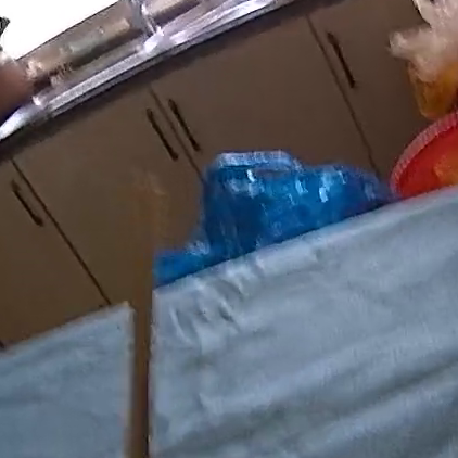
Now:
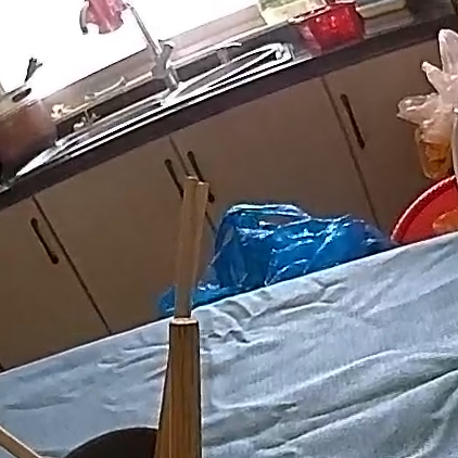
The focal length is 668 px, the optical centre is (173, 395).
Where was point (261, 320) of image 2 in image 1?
[252, 300]
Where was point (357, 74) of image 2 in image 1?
[344, 11]
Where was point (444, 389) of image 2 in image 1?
out of view
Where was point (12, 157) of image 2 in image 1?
out of view
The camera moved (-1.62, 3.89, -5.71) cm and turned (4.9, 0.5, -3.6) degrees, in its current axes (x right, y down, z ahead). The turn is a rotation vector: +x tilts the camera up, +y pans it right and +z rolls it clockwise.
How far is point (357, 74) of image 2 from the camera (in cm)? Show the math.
In image 1: (344, 11)
Lens distortion: too large to triangulate
Depth ≈ 127.8 cm
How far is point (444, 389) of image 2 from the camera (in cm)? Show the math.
In image 1: out of view, so can't triangulate
Depth ≈ 40.6 cm
